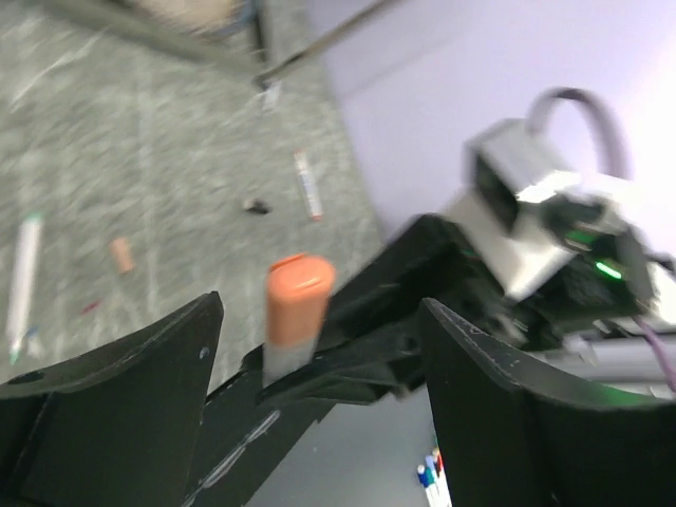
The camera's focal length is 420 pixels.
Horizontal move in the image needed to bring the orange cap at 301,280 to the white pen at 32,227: left.
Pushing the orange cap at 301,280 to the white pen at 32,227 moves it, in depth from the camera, farther
